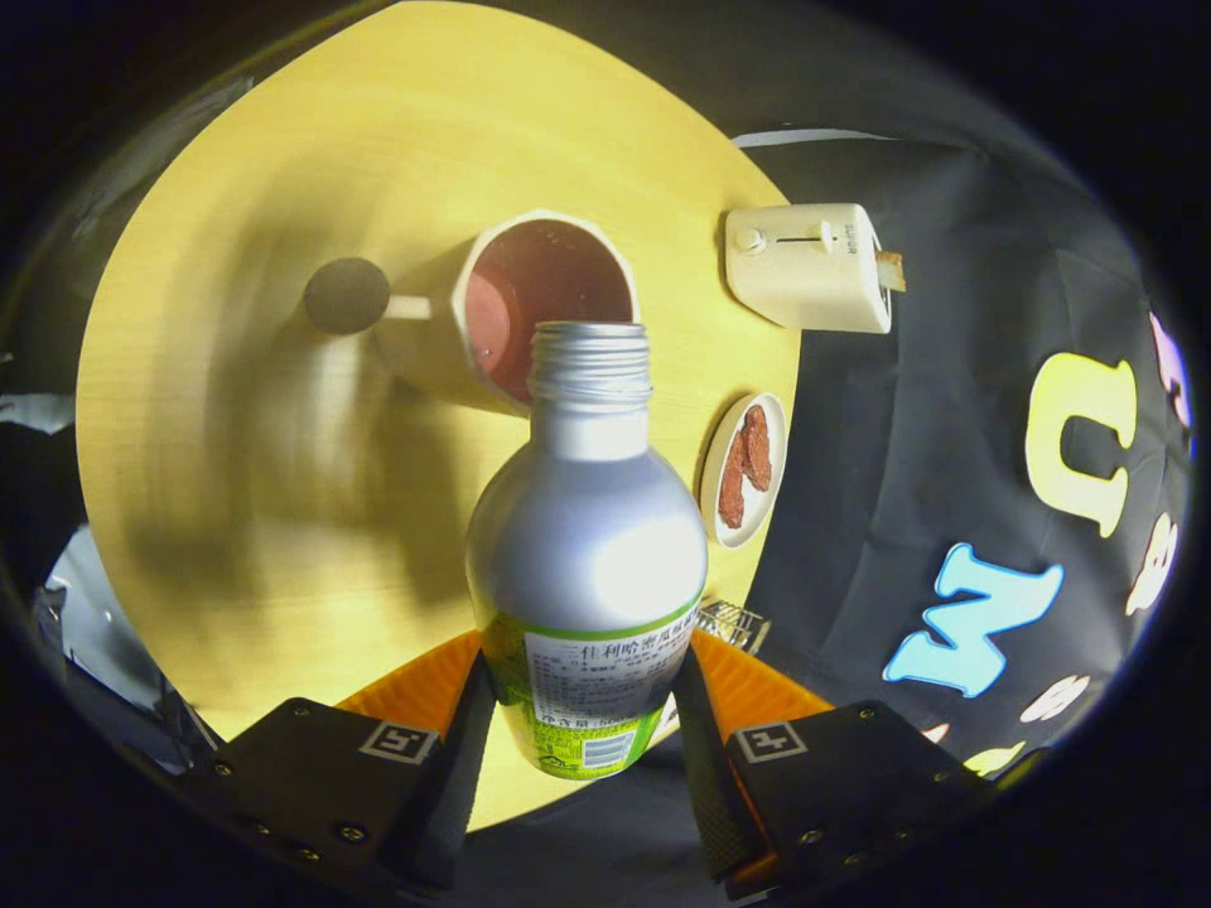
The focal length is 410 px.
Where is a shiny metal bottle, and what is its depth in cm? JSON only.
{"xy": [587, 542], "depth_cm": 8.2}
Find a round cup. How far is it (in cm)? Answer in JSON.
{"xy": [545, 309], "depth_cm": 18.4}
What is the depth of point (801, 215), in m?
0.29
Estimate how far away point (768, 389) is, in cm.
49.8
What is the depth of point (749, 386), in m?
0.46
